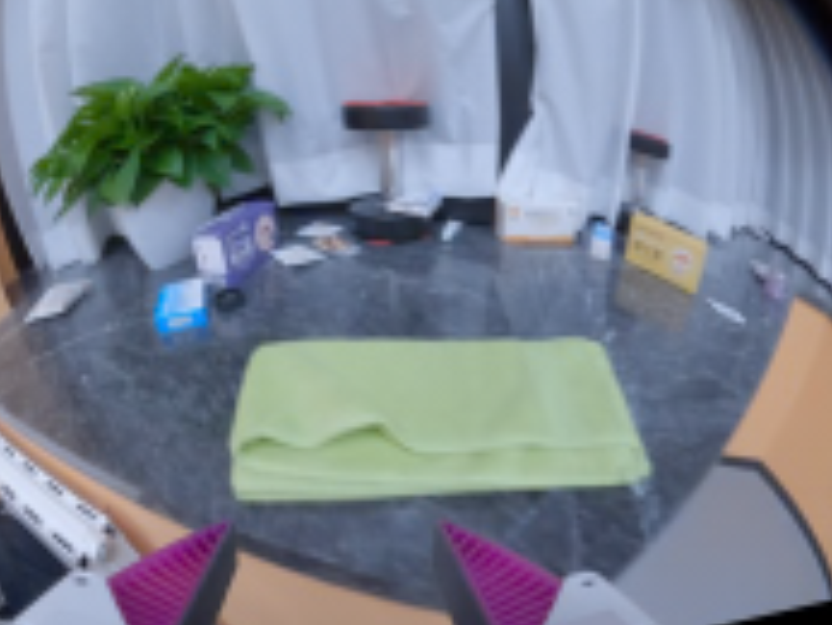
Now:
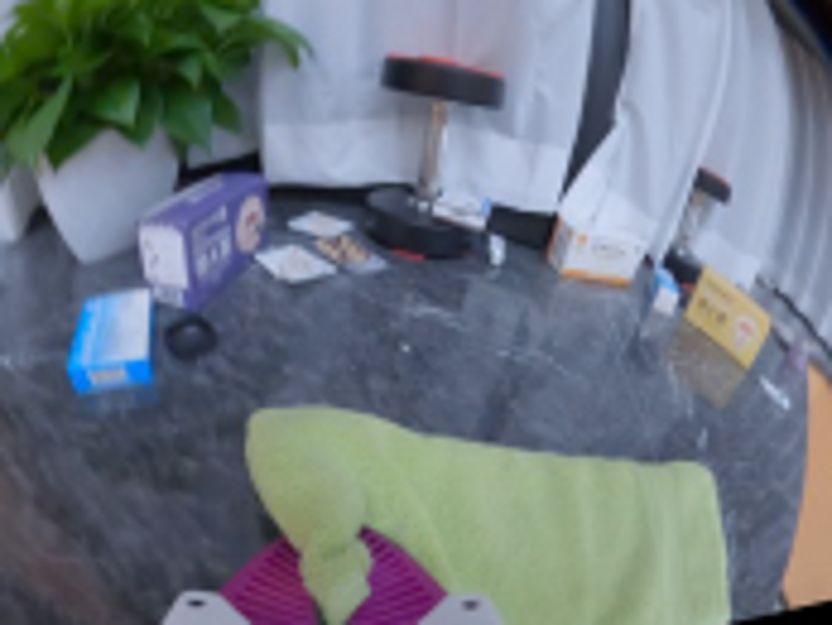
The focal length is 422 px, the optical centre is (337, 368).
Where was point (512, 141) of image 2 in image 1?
[452, 147]
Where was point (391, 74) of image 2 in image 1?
[347, 118]
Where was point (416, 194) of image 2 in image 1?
[381, 198]
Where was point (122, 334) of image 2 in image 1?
[187, 298]
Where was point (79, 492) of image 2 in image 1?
[163, 376]
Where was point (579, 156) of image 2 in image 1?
[506, 146]
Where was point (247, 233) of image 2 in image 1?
[264, 238]
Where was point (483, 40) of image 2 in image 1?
[412, 76]
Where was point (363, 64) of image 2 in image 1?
[332, 111]
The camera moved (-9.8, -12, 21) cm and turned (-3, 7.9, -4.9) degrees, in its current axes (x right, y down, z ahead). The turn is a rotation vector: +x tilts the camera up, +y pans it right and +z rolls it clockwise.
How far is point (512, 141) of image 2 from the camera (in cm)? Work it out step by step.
Same point in image 1: (452, 147)
Lens distortion: too large to triangulate
Estimated depth ≈ 51.5 cm
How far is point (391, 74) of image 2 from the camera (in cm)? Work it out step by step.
Same point in image 1: (347, 118)
Lens distortion: too large to triangulate
Estimated depth ≈ 41.4 cm
